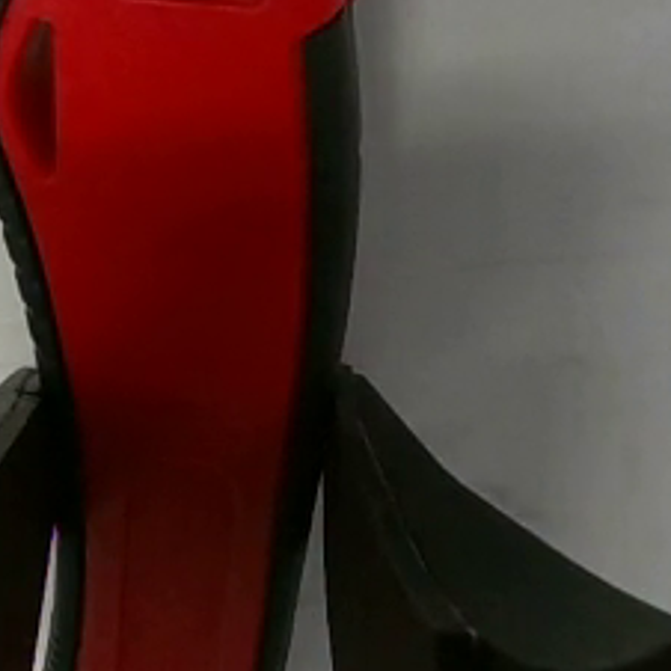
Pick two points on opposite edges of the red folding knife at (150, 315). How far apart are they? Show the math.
True size ~ 3.3 cm
Edges: (30, 322), (344, 306)
Size in the image = sqrt((344 - 30)**2 + (322 - 306)**2) = 314 px
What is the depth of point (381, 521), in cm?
9.5
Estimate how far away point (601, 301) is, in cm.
14.1
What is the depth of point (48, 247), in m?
0.12
